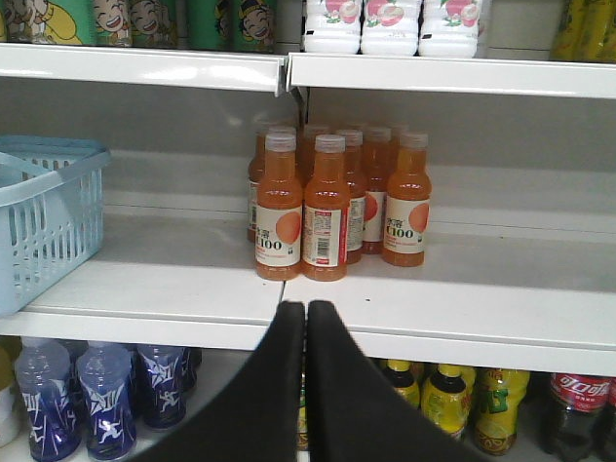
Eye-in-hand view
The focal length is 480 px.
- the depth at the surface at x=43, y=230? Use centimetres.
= 57.6
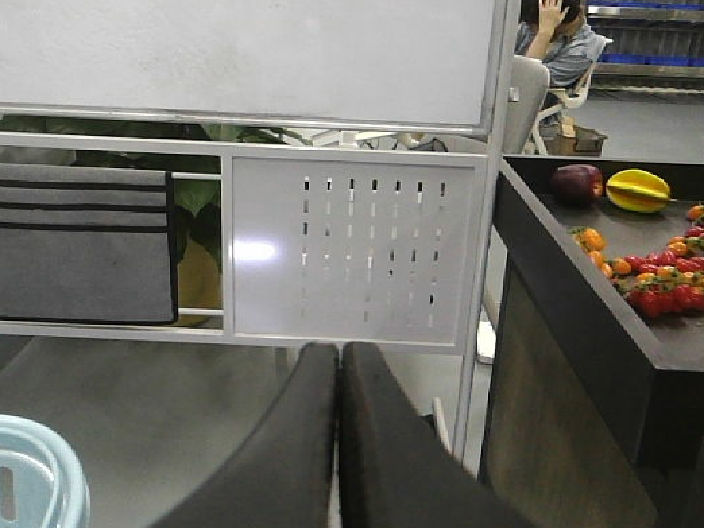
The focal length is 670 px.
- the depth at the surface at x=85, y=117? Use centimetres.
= 109.7
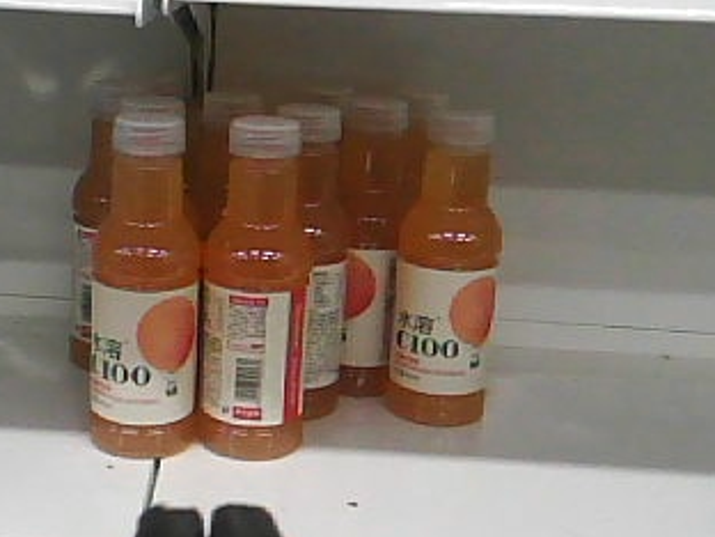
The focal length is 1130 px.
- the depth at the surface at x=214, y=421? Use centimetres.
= 66.3
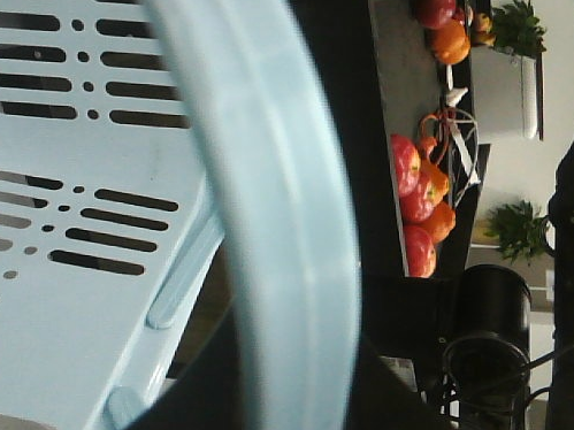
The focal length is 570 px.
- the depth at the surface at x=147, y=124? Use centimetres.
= 31.3
